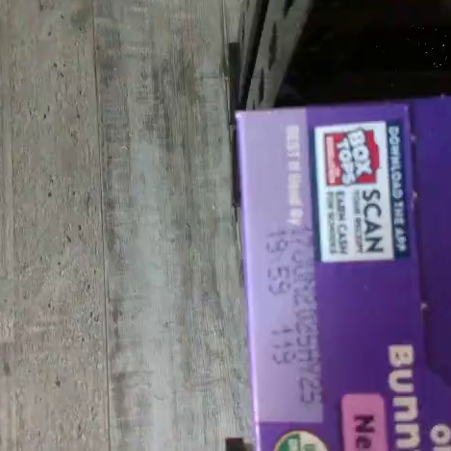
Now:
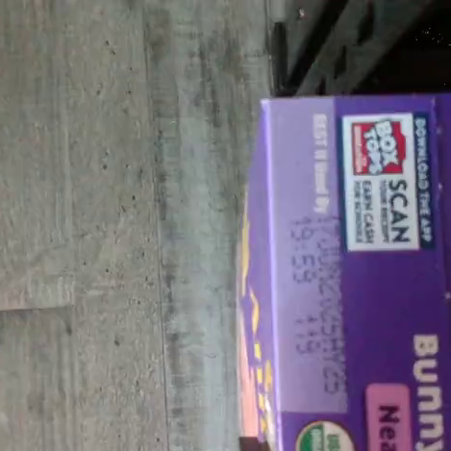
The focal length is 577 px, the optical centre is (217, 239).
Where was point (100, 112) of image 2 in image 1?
[46, 137]
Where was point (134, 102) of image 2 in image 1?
[82, 126]
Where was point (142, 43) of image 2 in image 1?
[92, 65]
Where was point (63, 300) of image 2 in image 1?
[2, 337]
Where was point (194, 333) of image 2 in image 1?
[142, 372]
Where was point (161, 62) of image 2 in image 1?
[111, 85]
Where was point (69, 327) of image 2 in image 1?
[7, 366]
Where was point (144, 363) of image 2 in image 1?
[87, 406]
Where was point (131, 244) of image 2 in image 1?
[76, 277]
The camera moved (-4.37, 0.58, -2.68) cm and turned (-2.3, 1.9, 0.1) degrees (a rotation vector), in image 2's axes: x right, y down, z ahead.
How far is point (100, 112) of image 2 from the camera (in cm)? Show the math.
Same point in image 1: (46, 137)
Lens distortion: small
Without the rotation = (46, 137) rotated by (2.3, -1.9, -0.1) degrees = (23, 112)
Parallax in x = 23 − 100 = -77 px
Pixels from centre = 23 − 217 = -194 px
Depth = (focal length × move right − pixels from centre × move ahead) / parallax = (577 × (-4.37) − (-194) × (-2.68)) / (-77) = (-2521.49 − 519.92) / (-77) = -3041.41 / (-77) = 39.5 cm
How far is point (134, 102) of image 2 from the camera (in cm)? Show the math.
Same point in image 1: (82, 126)
Lens distortion: small
Without the rotation = (82, 126) rotated by (2.3, -1.9, -0.1) degrees = (60, 101)
Parallax in x = 60 − 134 = -74 px
Pixels from centre = 60 − 217 = -157 px
Depth = (focal length × move right − pixels from centre × move ahead) / parallax = (577 × (-4.37) − (-157) × (-2.68)) / (-74) = (-2521.49 − 420.76) / (-74) = -2942.25 / (-74) = 39.8 cm
